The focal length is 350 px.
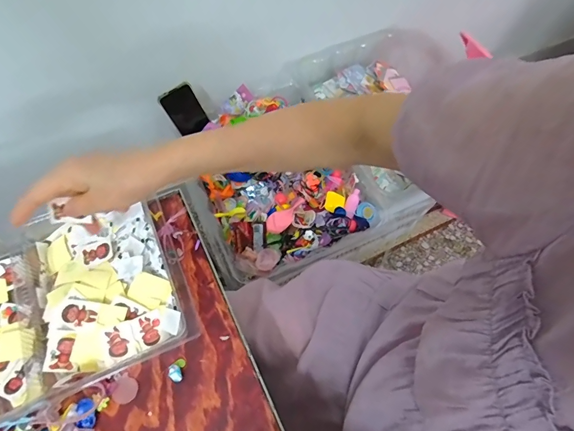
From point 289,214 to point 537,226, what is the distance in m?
0.521

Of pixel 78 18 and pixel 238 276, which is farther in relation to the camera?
pixel 78 18

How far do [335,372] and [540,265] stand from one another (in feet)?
1.145

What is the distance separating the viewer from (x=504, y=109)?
22.2 centimetres

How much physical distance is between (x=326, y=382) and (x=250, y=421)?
15.2cm

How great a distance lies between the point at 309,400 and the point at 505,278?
38.3 centimetres

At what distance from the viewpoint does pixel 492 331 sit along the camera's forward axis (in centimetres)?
22.3

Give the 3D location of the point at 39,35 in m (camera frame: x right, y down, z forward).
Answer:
(-0.504, -0.368, 0.706)

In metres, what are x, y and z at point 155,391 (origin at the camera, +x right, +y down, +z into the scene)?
(-0.144, 0.192, 0.379)

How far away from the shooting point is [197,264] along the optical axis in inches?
17.42

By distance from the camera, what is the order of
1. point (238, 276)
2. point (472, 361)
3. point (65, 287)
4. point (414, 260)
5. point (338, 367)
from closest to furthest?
1. point (472, 361)
2. point (65, 287)
3. point (338, 367)
4. point (238, 276)
5. point (414, 260)

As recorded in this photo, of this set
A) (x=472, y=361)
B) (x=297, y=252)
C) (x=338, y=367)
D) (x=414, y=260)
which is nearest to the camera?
(x=472, y=361)

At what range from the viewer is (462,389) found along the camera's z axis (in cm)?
23.7

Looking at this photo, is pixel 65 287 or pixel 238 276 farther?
pixel 238 276

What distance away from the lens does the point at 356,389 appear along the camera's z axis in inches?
16.48

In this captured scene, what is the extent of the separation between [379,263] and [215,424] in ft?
2.670

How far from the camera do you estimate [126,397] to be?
37.5 cm

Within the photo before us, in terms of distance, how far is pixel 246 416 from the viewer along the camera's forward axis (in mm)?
368

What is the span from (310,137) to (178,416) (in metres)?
0.326

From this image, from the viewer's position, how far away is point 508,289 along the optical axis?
215 mm

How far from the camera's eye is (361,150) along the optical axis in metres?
0.366

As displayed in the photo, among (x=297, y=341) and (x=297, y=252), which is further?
(x=297, y=252)

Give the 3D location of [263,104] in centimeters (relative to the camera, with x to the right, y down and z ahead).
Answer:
(-5.5, -26.1, 81.5)
